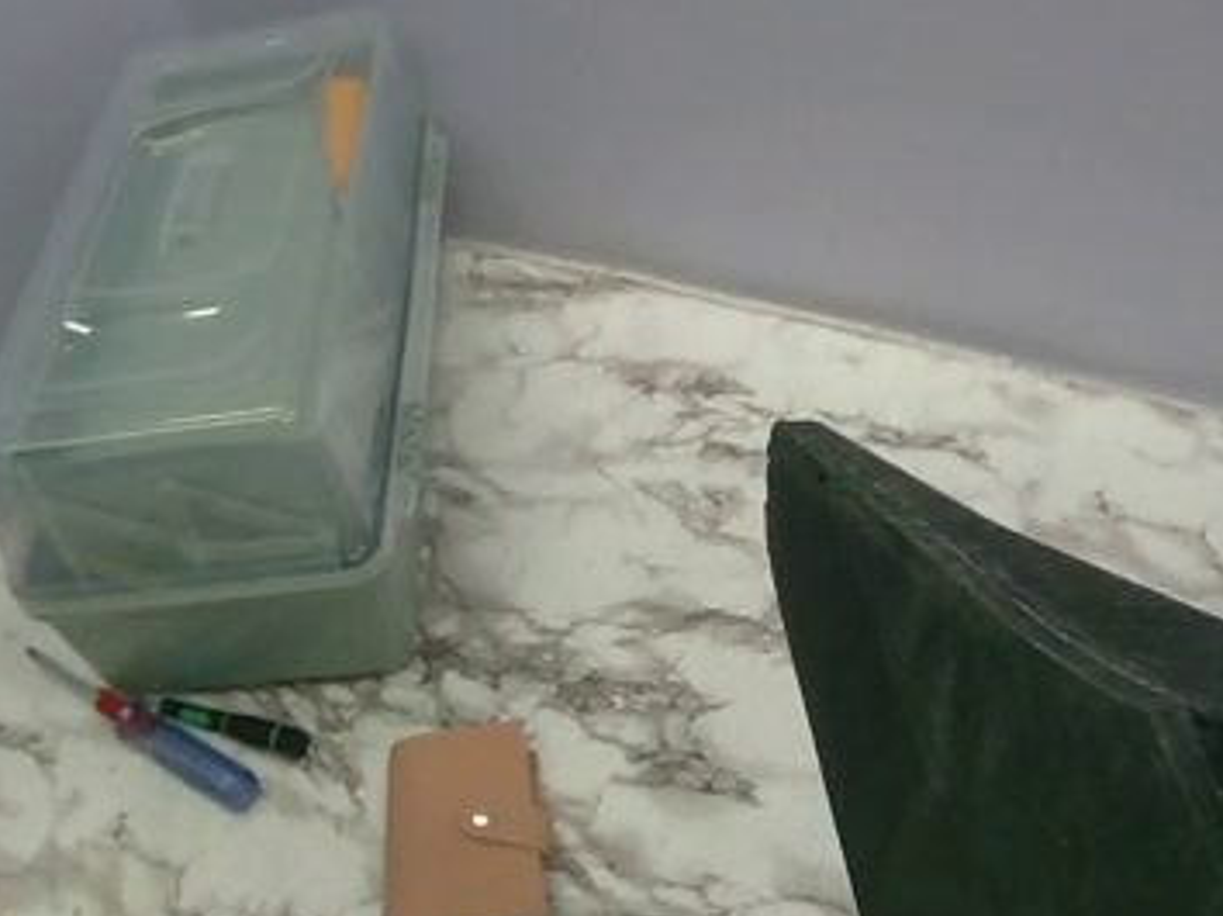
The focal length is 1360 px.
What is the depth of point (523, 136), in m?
0.954
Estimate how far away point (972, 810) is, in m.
0.093
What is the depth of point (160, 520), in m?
0.686
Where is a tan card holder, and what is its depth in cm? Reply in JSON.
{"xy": [468, 824], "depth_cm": 66.7}
